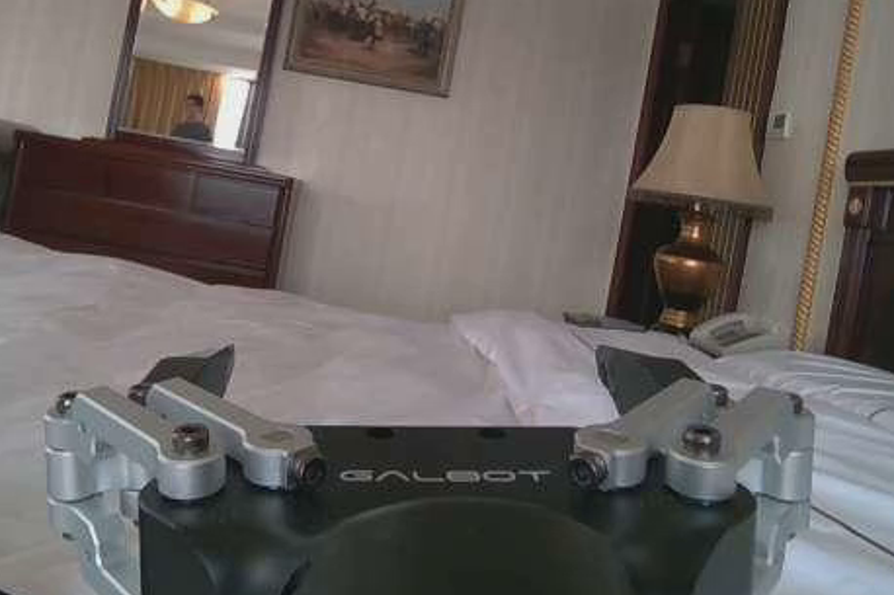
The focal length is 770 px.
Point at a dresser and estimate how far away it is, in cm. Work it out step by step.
Position in the image: (149, 203)
Endpoints: (13, 173), (286, 233)
Size in the image = √((286 − 13)² + (233 − 173)²) = 280 px
Physical size ≈ 115.2 cm
Distance from the camera = focal length × physical size ÷ size in the image = 770 × 115.2 ÷ 280 = 316.8 cm
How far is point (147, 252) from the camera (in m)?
3.153
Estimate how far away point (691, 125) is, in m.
2.383
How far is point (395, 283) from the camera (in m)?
3.677
